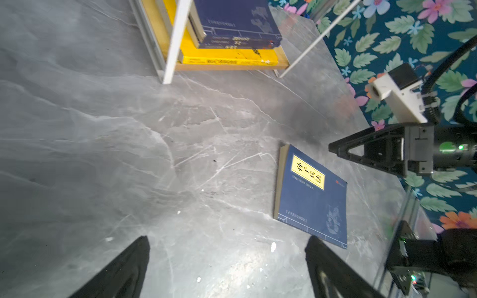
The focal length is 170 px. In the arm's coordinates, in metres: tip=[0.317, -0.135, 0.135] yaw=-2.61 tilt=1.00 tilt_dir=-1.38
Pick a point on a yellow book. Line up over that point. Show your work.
Yellow book: at (194, 56)
Where the gripper would land: (177, 243)
Gap right in the image ≈ -0.018 m, ignoring height (the point only appears right of the landing spot because of the viewpoint)
Gap up in the image ≈ 0.214 m
Image right, in the arm's axes = (cos(yaw), sin(yaw)) = (cos(-2.61), sin(-2.61)) = (-0.862, -0.507)
Image up, in the arm's axes = (-sin(yaw), cos(yaw)) = (0.507, -0.862)
Move = gap right × image right + gap up × image up = -0.018 × (-0.862, -0.507) + 0.214 × (0.507, -0.862) = (0.124, -0.175) m
New position = tip + move = (0.317, -0.135) + (0.124, -0.175) = (0.441, -0.310) m
Length of the move = √(0.124² + (-0.175)²) = 0.214 m
Lined up to begin with (within 0.02 m)? 0.214 ≥ 0.02, so no
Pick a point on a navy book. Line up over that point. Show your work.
Navy book: at (310, 195)
Where the gripper would land: (177, 243)
Gap right in the image ≈ 0.238 m
Gap up in the image ≈ 0.072 m
Image right, in the arm's axes = (cos(yaw), sin(yaw)) = (cos(-2.61), sin(-2.61)) = (-0.862, -0.507)
Image up, in the arm's axes = (-sin(yaw), cos(yaw)) = (0.507, -0.862)
Move = gap right × image right + gap up × image up = 0.238 × (-0.862, -0.507) + 0.072 × (0.507, -0.862) = (-0.169, -0.183) m
New position = tip + move = (0.317, -0.135) + (-0.169, -0.183) = (0.148, -0.318) m
Length of the move = √((-0.169)² + (-0.183)²) = 0.249 m
Lined up to begin with (within 0.02 m)? 0.249 ≥ 0.02, so no
